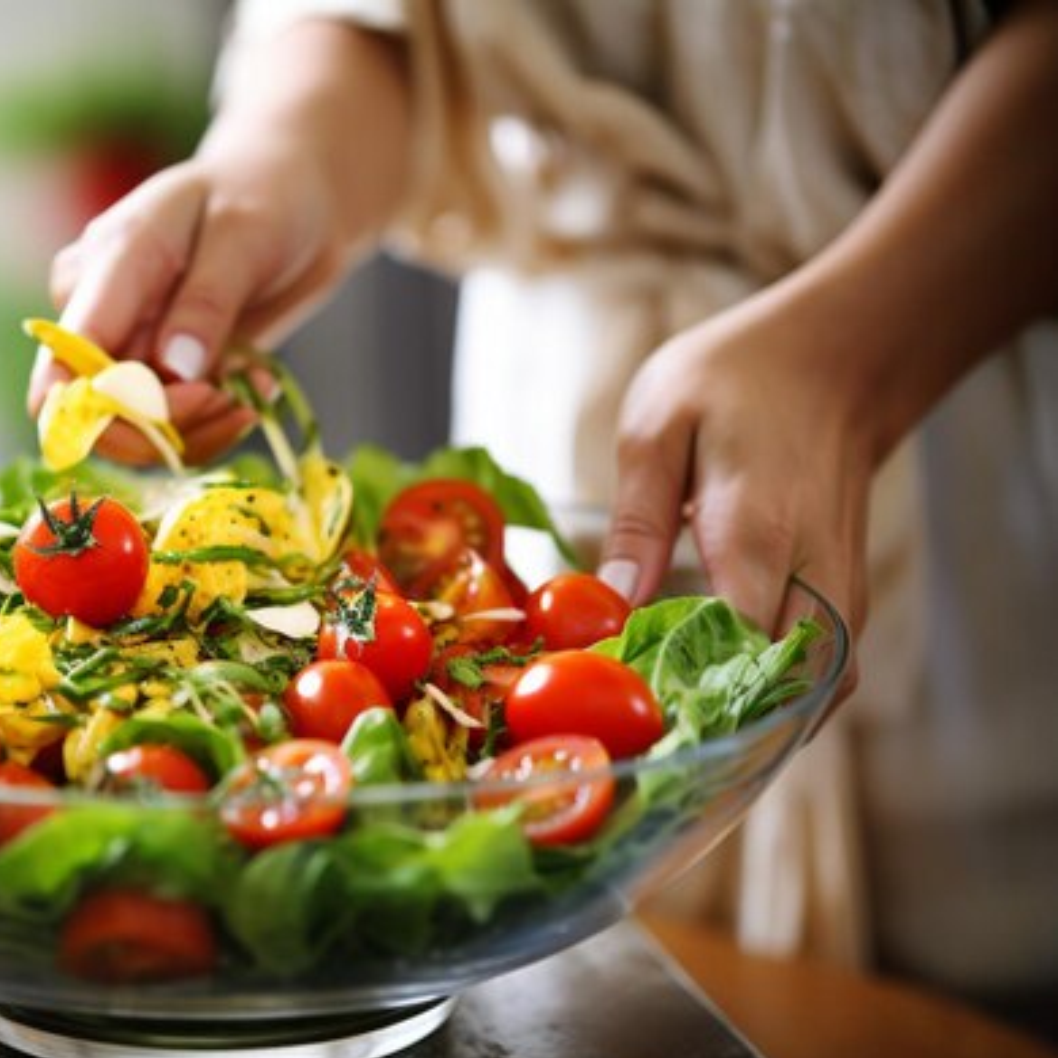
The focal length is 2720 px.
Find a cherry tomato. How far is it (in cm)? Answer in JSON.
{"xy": [584, 701], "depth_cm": 67.3}
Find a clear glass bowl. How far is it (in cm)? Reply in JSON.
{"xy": [237, 994], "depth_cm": 62.0}
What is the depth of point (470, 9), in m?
0.983
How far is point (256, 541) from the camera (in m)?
0.761
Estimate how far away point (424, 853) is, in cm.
60.3
